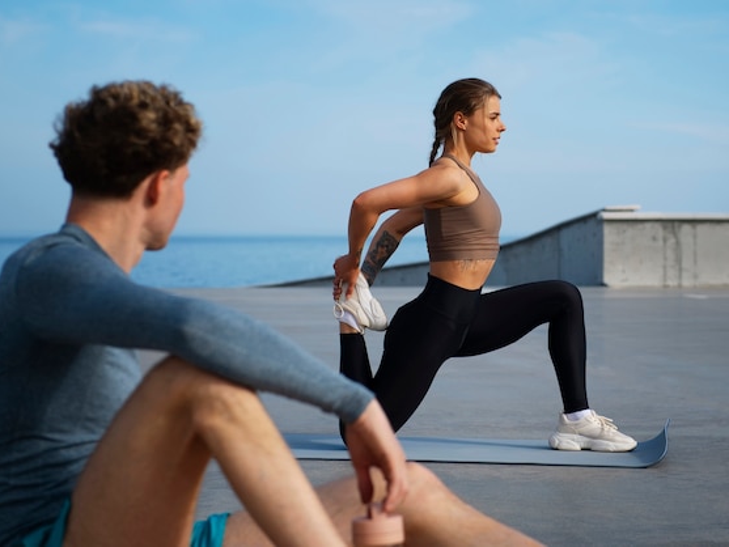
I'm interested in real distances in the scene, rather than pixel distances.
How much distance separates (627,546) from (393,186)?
1.61m

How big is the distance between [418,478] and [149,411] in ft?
2.02

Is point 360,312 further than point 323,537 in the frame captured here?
Yes

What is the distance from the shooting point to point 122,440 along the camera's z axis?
199 centimetres

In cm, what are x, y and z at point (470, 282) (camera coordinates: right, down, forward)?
(41, 3, 483)

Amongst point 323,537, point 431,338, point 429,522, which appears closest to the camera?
point 323,537

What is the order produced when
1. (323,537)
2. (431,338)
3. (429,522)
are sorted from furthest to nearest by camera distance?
1. (431,338)
2. (429,522)
3. (323,537)

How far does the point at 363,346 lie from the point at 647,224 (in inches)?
607

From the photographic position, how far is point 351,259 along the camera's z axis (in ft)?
15.7

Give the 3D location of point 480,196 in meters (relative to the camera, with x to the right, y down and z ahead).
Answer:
(0.45, -0.30, 4.83)

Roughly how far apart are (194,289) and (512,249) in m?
7.97

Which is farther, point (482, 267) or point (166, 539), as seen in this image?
point (482, 267)

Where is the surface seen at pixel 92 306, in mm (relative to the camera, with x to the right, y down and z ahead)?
(-417, 51, 1904)

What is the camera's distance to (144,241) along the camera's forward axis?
2194mm

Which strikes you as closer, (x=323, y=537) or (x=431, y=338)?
(x=323, y=537)

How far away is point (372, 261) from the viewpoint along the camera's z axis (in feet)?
17.2

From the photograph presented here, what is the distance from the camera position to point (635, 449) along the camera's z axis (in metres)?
5.21

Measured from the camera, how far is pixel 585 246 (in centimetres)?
2067

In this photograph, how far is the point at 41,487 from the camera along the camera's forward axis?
212 cm

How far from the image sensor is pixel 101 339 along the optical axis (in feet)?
6.27

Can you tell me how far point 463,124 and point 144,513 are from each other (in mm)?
3142

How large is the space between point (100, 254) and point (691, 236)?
1851 centimetres

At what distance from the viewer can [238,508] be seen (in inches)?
164
